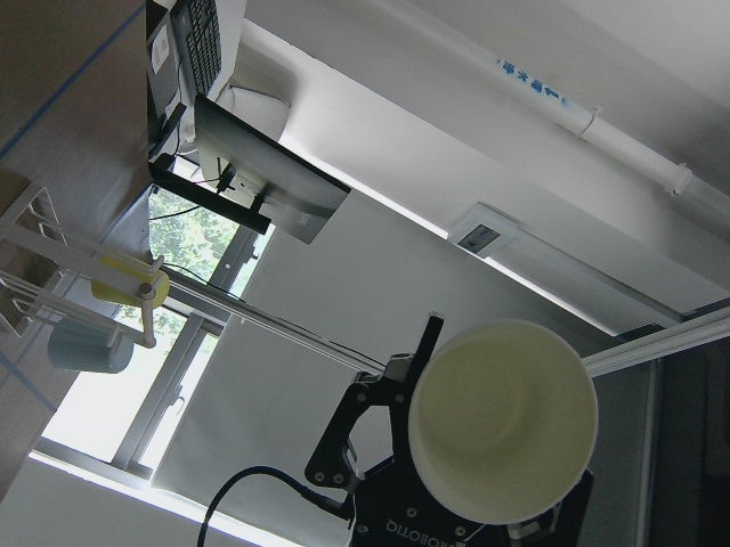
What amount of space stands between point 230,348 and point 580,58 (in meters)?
2.15

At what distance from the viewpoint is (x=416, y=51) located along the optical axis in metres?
2.36

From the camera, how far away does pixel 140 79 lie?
2.440 feet

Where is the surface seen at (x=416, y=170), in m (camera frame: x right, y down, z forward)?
(0.249, -0.516, 2.571)

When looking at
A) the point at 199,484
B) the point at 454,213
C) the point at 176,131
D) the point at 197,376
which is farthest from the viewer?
the point at 454,213

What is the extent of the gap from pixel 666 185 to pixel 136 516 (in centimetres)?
275.3

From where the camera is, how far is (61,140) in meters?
0.62

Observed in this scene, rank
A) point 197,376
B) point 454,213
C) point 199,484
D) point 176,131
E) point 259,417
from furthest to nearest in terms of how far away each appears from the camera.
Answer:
point 454,213
point 197,376
point 259,417
point 199,484
point 176,131

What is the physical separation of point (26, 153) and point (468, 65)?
83.72 inches

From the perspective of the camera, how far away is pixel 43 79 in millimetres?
524

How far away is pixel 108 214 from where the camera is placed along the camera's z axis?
884 mm

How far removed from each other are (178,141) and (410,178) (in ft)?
4.69

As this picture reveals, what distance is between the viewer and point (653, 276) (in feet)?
8.70

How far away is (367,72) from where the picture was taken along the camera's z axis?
2266mm

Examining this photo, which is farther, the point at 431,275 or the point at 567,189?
the point at 431,275

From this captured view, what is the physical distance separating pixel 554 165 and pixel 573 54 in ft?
1.92

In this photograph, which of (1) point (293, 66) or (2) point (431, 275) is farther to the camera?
(2) point (431, 275)

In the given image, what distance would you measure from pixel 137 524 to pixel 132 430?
1.471 ft

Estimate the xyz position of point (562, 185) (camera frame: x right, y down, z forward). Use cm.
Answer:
(89.9, -41.7, 241.8)

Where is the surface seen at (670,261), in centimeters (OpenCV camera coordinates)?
(144.4, -7.1, 251.2)

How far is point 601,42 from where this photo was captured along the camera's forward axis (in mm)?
2461

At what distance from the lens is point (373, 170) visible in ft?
8.80
